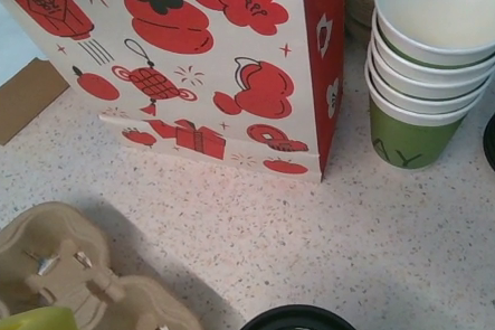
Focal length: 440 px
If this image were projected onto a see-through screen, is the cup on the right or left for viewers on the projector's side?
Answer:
Right.
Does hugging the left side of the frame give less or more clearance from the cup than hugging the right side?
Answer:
More.
